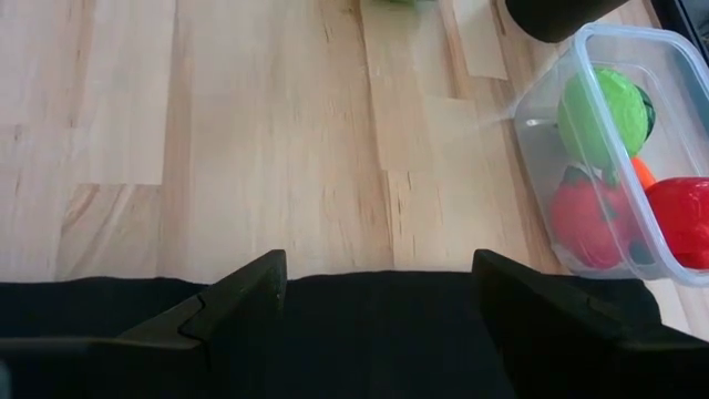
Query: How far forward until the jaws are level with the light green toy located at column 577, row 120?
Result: Around 13.9 cm
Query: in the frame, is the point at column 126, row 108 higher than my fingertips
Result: Yes
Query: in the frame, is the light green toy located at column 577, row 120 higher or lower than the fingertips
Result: Higher
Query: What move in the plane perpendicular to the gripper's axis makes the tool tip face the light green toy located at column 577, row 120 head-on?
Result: 13.4 cm to the right; 2.4 cm up
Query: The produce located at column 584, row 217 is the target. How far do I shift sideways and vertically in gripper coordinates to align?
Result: 14.2 cm to the right; 3.7 cm down
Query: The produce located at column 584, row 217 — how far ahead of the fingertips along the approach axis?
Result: Around 12.2 cm
